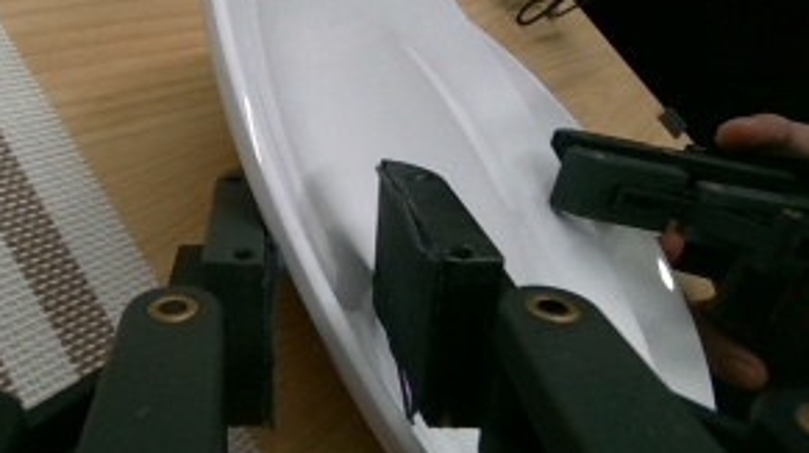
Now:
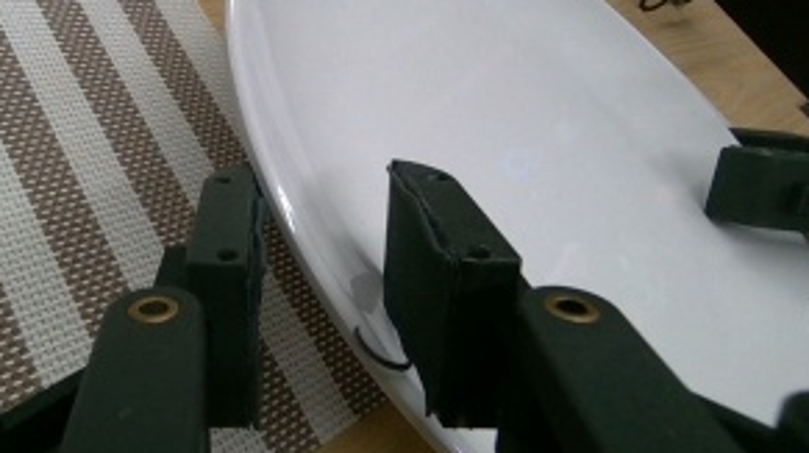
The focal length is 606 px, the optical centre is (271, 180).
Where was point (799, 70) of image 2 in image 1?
[657, 80]
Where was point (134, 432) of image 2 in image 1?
on the gripper
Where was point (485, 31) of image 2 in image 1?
[353, 64]
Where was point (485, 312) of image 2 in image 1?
on the gripper
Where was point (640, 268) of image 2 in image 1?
hidden
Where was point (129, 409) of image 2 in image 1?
on the gripper
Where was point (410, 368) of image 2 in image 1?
on the gripper
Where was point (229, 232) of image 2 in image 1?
on the gripper
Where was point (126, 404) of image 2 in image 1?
on the gripper
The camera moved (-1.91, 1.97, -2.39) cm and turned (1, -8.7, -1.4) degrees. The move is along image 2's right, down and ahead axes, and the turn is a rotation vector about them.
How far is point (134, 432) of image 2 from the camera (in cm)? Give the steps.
Match in image 1: it moves with the camera, so can't triangulate
Depth by eye ≈ 5.2 cm
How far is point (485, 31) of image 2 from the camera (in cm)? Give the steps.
Match in image 1: (353, 64)
Lens distortion: small
Without the rotation = (353, 64) rotated by (-1, 8.7, 1.4) degrees = (452, 75)
Parallax in y = 75 - 31 = 44 px
Pixels from centre = 75 - 180 = -105 px
Depth = (focal length · move down - pixels from centre · move ahead) / parallax = (606 · 1.97 - (-105) · (-2.39)) / 44 = (1193.82 - 250.95) / 44 = 942.87 / 44 = 21.4 cm
